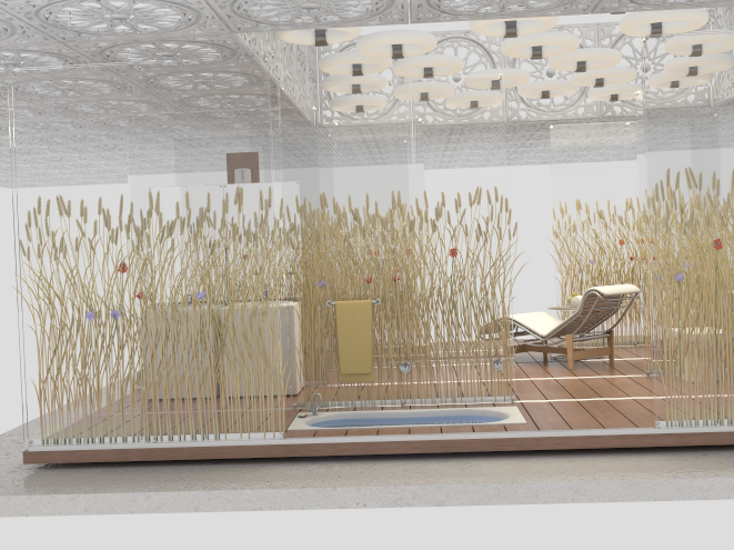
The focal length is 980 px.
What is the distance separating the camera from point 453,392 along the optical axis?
25.9 feet

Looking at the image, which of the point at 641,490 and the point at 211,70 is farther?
the point at 211,70

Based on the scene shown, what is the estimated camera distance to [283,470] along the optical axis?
21.4 ft

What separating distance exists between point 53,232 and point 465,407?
3.44 metres

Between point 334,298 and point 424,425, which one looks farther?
point 334,298

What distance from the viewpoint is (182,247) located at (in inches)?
263

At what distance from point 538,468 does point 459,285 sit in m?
1.96

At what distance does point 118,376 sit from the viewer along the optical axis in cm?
674

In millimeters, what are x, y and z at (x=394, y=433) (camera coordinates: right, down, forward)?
(189, 1087, 6763)

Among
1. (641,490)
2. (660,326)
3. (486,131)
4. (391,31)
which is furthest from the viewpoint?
(391,31)

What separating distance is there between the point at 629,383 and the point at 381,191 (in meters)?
2.80

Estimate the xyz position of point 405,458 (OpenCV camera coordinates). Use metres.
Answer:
(0.26, 1.25, 6.74)

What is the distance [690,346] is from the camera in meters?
6.54

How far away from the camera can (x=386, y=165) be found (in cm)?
785

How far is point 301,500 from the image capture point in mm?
6020

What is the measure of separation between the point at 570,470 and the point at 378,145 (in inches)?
119

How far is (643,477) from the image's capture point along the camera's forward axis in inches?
235

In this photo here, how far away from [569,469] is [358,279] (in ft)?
7.99

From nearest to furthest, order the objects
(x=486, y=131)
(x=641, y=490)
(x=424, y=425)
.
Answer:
1. (x=641, y=490)
2. (x=424, y=425)
3. (x=486, y=131)

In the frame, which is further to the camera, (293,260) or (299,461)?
(293,260)

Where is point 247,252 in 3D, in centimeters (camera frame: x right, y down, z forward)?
(-81, -15, 666)

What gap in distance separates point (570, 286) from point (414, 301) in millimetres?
4161

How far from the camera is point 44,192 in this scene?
6.72 m
